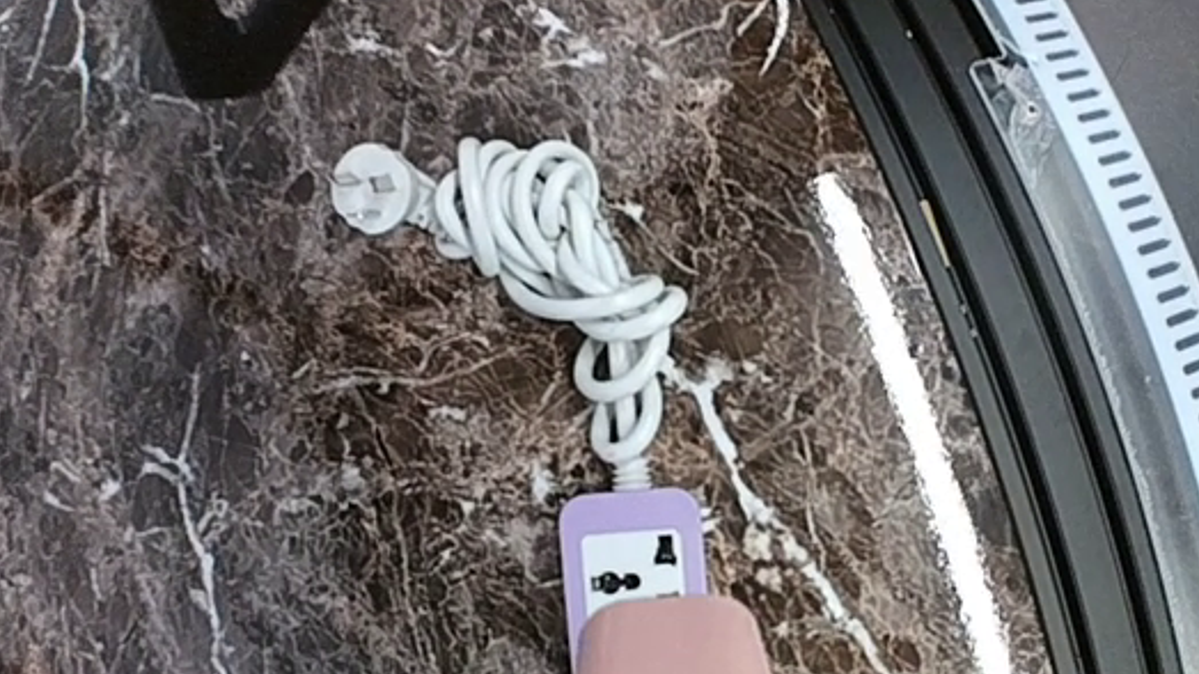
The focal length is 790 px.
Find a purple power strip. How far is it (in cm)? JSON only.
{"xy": [629, 544], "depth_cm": 26.4}
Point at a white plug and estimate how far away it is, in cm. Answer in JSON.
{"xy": [379, 191], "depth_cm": 26.9}
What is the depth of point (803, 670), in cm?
28.5
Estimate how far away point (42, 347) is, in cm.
31.7
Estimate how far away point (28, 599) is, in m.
0.302
